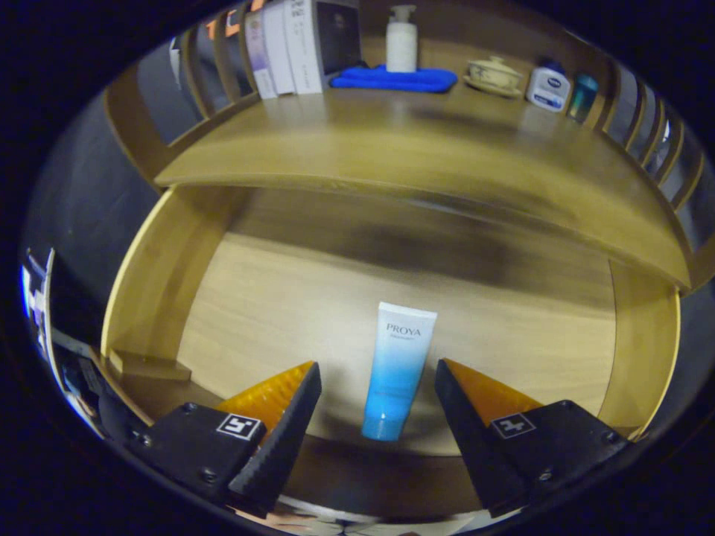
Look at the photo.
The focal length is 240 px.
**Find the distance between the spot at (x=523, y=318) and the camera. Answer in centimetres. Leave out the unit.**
18.0

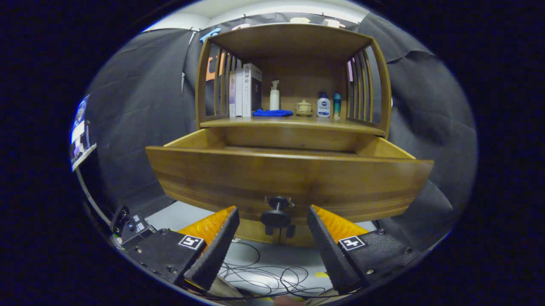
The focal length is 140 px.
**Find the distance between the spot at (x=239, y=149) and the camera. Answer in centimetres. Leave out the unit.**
46.1

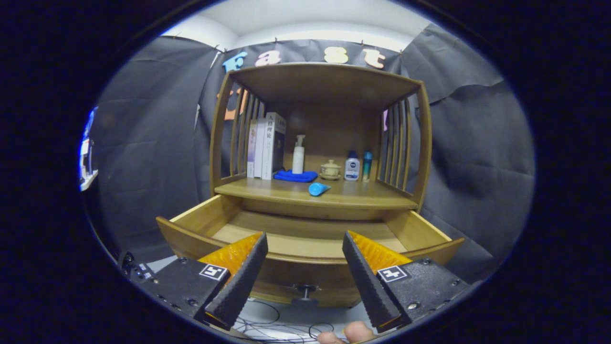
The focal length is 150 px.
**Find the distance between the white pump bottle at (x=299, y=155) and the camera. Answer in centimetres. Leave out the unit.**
61.8

